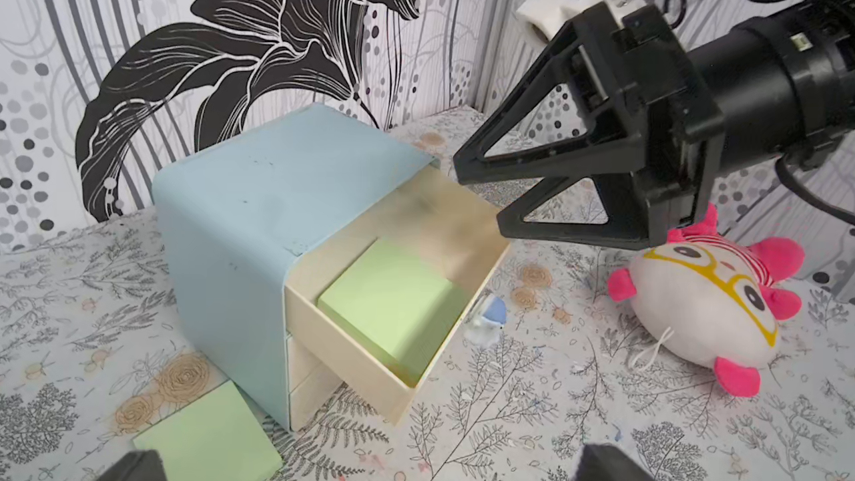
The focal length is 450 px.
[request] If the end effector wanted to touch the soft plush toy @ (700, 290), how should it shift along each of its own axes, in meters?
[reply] It's 0.298 meters to the right, 0.151 meters down and 0.264 meters forward in the gripper's frame.
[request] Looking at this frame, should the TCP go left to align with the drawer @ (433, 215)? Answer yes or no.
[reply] no
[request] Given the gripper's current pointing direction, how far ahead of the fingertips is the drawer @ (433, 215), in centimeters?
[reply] 25.7 centimeters in the pointing direction.
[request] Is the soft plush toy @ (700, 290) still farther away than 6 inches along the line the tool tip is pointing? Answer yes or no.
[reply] yes
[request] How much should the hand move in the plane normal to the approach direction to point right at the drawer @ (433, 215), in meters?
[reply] In the end effector's frame, pointing the fingers straight at the drawer @ (433, 215) calls for a shift of 0.056 meters to the right and 0.077 meters down.
